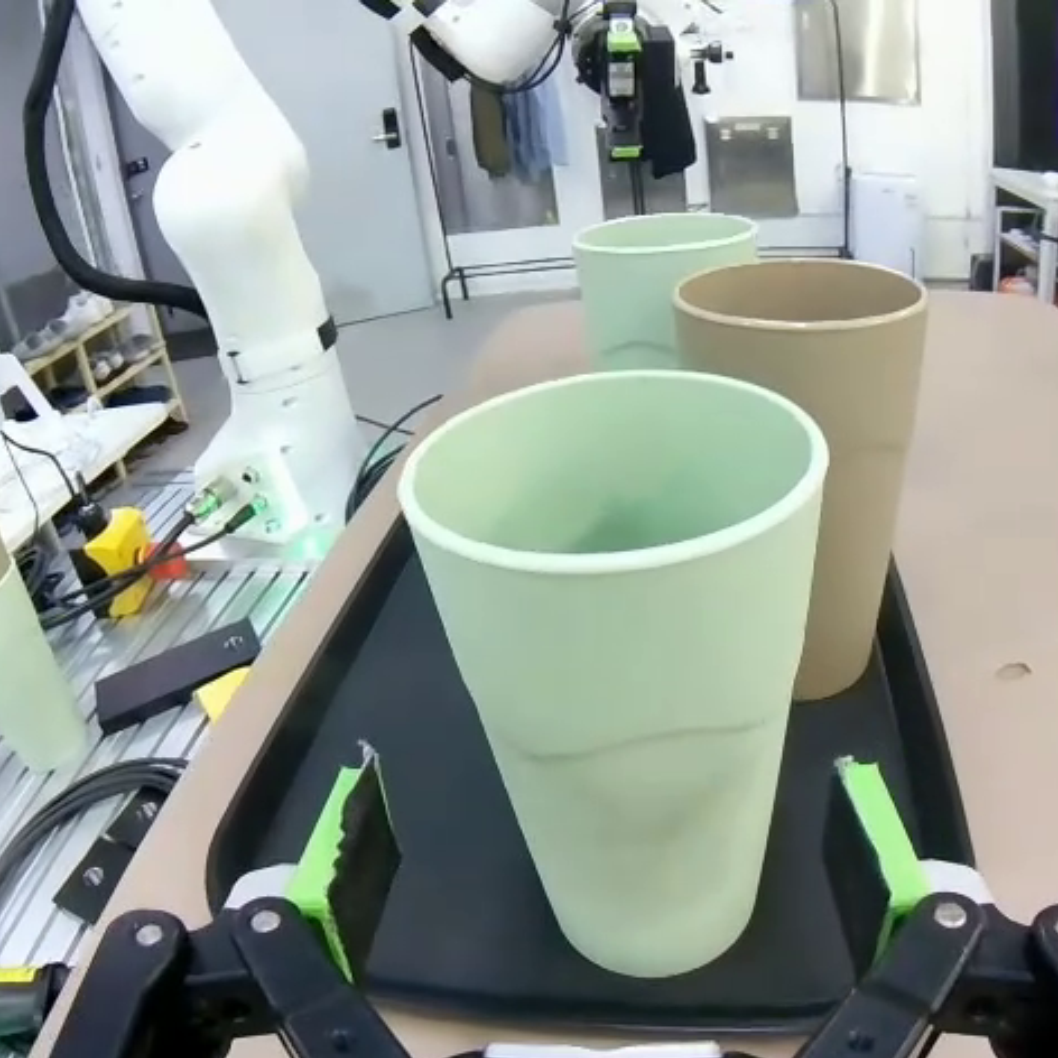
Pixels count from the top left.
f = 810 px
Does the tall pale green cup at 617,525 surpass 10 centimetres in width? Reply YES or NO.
NO.
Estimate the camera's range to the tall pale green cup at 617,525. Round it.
21 centimetres.
